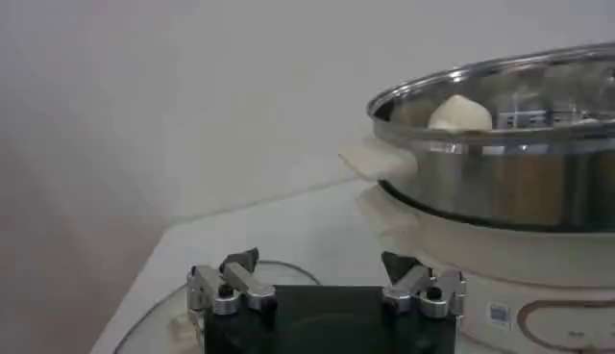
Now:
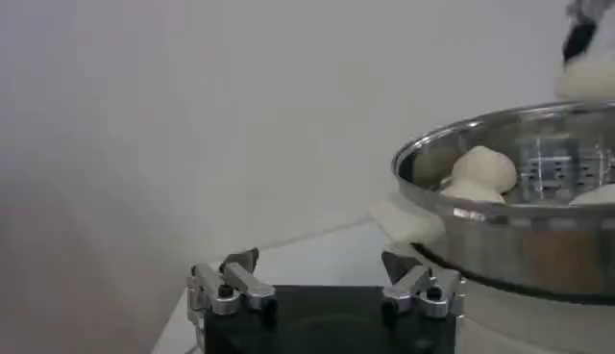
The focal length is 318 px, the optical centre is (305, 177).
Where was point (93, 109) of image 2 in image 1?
[47, 51]
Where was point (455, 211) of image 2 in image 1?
[430, 145]
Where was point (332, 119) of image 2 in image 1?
[310, 74]
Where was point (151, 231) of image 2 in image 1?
[118, 188]
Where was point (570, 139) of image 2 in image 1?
[546, 93]
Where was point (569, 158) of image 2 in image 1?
[543, 111]
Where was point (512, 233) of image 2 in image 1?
[486, 163]
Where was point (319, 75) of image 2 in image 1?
[297, 25]
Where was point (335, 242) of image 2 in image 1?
[310, 202]
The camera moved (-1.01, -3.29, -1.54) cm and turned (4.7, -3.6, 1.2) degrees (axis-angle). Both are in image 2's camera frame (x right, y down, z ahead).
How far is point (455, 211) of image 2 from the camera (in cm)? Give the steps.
In image 1: (430, 145)
Lens distortion: small
Without the rotation = (430, 145) rotated by (-4.7, 3.6, -1.2) degrees = (453, 168)
Disparity in y = 168 - 211 = -43 px
Pixels from centre = 168 - 177 = -9 px
Depth = (focal length × move down - pixels from centre × move ahead) / disparity = (318 × (-3.29) - (-9) × (-1.54)) / (-43) = (-1046.22 - 13.86) / (-43) = -1060.08 / (-43) = 24.7 cm
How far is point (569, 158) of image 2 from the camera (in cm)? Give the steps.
In image 1: (543, 111)
Lens distortion: small
Without the rotation = (543, 111) rotated by (-4.7, 3.6, -1.2) degrees = (571, 130)
Disparity in y = 130 - 158 = -28 px
Pixels from centre = 130 - 177 = -47 px
Depth = (focal length × move down - pixels from centre × move ahead) / disparity = (318 × (-3.29) - (-47) × (-1.54)) / (-28) = (-1046.22 - 72.38) / (-28) = -1118.6 / (-28) = 39.9 cm
